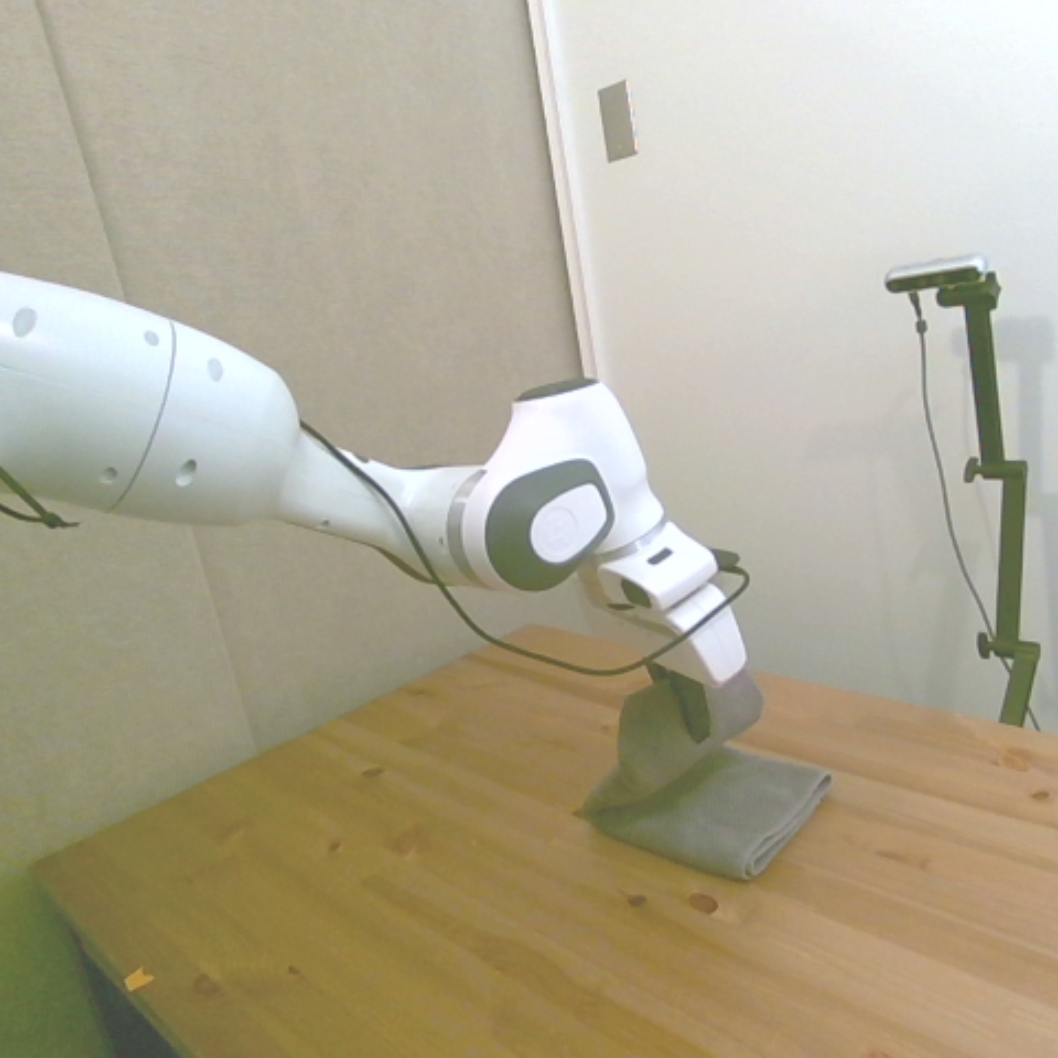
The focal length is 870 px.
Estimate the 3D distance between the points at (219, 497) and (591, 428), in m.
0.267
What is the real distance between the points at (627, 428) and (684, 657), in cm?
19.0
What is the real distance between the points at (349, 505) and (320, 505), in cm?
2.3
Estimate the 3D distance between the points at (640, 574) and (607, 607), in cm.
12.5
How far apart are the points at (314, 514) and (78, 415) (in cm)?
20.9
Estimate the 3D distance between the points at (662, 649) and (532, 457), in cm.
20.9
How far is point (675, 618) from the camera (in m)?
0.666
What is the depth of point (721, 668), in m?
0.677
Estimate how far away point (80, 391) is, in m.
0.409
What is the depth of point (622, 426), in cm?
67.3
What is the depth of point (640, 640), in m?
0.762
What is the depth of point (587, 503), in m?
0.630
